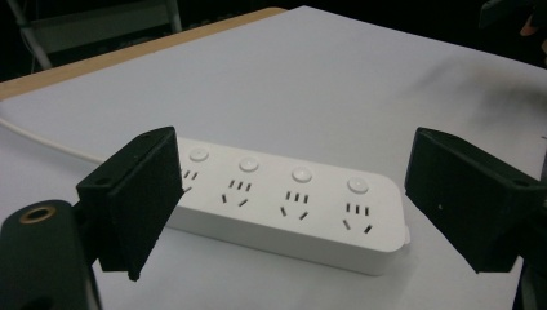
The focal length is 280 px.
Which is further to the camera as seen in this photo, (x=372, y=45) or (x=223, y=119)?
(x=372, y=45)

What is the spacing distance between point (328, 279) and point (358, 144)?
0.152m

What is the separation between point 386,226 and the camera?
0.183 m

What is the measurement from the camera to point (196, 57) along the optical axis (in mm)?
443

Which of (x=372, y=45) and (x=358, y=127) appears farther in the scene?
(x=372, y=45)

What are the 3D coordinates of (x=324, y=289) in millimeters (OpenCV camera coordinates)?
(33, 87, 181)

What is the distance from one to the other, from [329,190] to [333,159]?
75 millimetres

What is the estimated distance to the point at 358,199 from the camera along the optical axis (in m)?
0.199

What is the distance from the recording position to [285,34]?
0.535 m

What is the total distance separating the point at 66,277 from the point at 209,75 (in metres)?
0.380

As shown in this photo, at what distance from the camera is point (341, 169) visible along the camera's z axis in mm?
221

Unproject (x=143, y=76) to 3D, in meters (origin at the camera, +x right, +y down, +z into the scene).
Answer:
(-0.182, -0.110, 0.391)

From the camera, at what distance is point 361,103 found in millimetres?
353

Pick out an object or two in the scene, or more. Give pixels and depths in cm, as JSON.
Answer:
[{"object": "power strip", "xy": [284, 204], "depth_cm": 19.4}]

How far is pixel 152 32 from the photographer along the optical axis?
5.740 ft

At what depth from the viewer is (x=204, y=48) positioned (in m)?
0.473

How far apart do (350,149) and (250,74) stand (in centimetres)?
19.6

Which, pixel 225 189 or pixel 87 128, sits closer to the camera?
pixel 225 189
